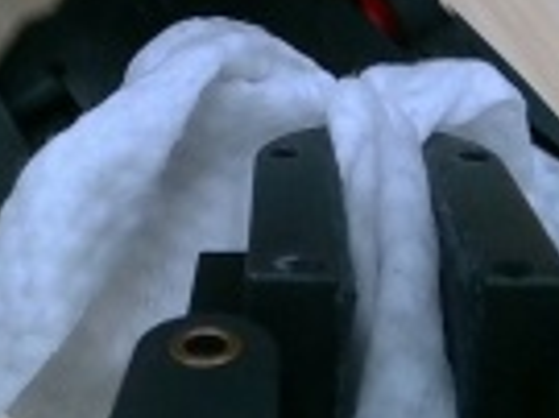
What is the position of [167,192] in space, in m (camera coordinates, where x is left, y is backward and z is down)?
(0.011, -0.092, -0.002)

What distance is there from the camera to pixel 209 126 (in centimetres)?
9.2

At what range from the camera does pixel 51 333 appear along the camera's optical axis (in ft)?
0.246

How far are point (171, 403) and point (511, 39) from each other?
0.473 ft

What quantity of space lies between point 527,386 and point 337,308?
0.053 ft

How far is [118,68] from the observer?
0.133m

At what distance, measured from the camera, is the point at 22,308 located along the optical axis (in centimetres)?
7.4

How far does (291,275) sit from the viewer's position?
0.069 metres

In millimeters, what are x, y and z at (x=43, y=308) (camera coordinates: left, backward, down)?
(19, -74, 8)

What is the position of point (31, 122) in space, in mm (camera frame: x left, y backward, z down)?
(37, -132, -13)

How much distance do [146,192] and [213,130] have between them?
0.015 metres

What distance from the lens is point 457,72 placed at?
10.1 centimetres

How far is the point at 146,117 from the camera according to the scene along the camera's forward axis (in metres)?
0.080

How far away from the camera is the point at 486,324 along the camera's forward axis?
0.070 metres

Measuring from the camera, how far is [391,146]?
0.093m
